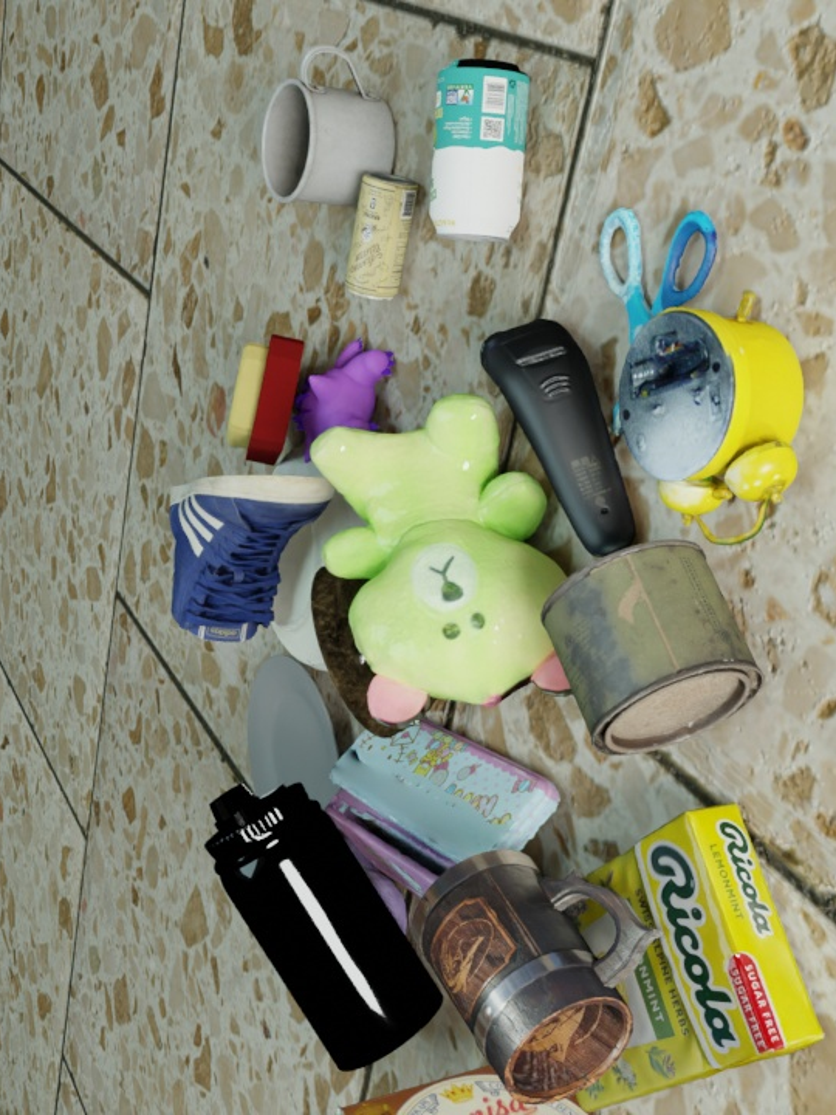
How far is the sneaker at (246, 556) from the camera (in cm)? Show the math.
Opposite edges: (239, 474), (239, 642)
Physical span across the line of sight ~ 12.4 cm
Span in pixels = 642 - 474 = 168 px
Focal length ~ 1420 px
Distance = focal length * physical span / span in pixels = 1420 * 12.4 / 168 = 104.8 cm
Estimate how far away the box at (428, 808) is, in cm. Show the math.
Opposite edges: (338, 758), (521, 850)
Physical span across the line of sight ~ 13.5 cm
Span in pixels = sqrt((521 - 338)**2 + (850 - 758)**2) = 205 px
Distance = focal length * physical span / span in pixels = 1420 * 13.5 / 205 = 93.5 cm
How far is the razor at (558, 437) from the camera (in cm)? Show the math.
Opposite edges: (511, 327), (632, 545)
Physical span across the line of sight ~ 14.1 cm
Span in pixels = sqrt((632 - 511)**2 + (545 - 327)**2) = 249 px
Distance = focal length * physical span / span in pixels = 1420 * 14.1 / 249 = 80.4 cm
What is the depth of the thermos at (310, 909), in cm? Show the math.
Opposite edges: (235, 787), (401, 1047)
Physical span across the line of sight ~ 21.0 cm
Span in pixels = sqrt((401 - 235)**2 + (1047 - 787)**2) = 308 px
Distance = focal length * physical span / span in pixels = 1420 * 21.0 / 308 = 96.8 cm
